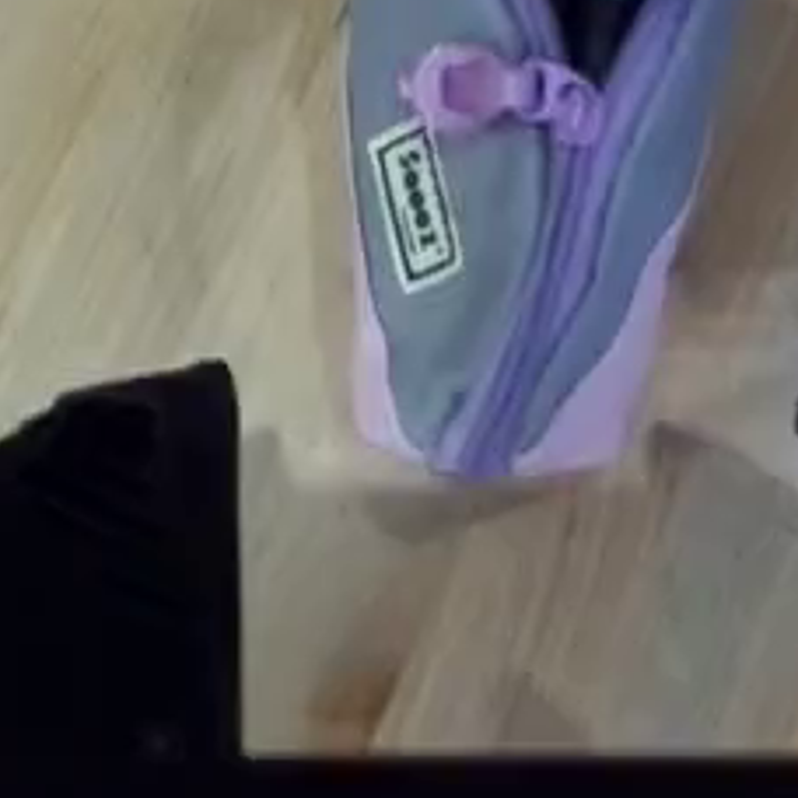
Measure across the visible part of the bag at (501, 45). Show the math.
Actual size ≈ 9.0 cm
Endpoints: (350, 9), (714, 96)
Size in pixels = √((714 − 350)² + (96 − 9)²) = 374 px
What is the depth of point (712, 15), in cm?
26.6
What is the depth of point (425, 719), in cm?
32.3
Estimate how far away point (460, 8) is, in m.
0.28
